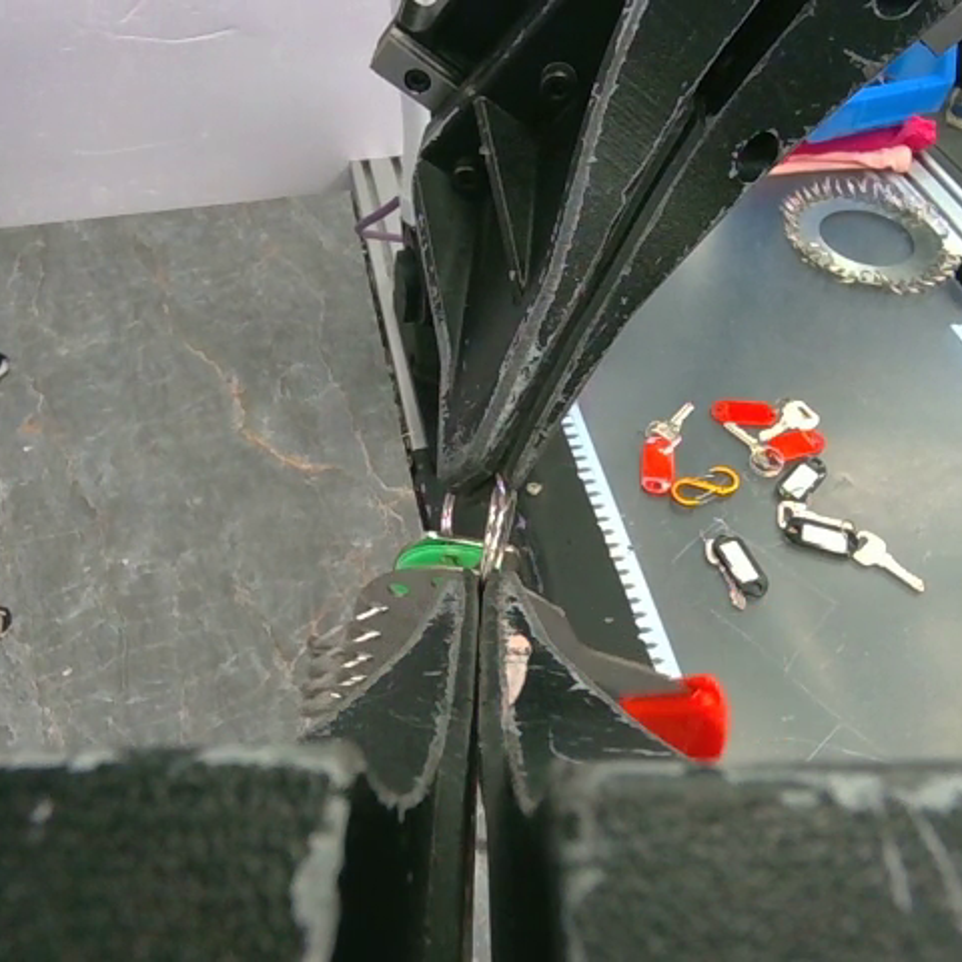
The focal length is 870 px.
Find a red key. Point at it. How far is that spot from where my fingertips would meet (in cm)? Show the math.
Where the fingertips would meet: pixel (481, 593), depth ≈ 14.9 cm
Red key: pixel (736, 411), depth ≈ 64.9 cm
Forward = object depth − fingertip depth = 64.9 − 14.9 = 50.0 cm
Right of the fingertips ≈ 18.4 cm
Down from the fingertips ≈ -7.3 cm
Total distance = √(forward² + right² + down²) = √(50.0² + 18.4² + (-7.3)²) = 53.8 cm
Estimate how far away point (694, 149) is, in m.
0.151
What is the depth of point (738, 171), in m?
0.157
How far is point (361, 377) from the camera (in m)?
0.669
